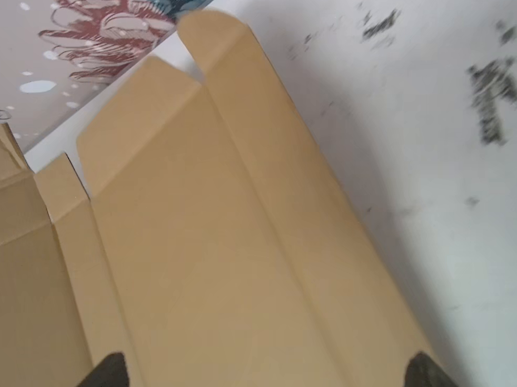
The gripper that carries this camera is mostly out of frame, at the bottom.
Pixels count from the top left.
Q: Work out how far the gripper fingertips are from the cardboard at pixel (264, 363). No need to be exact.
A: Estimated at 15 cm.
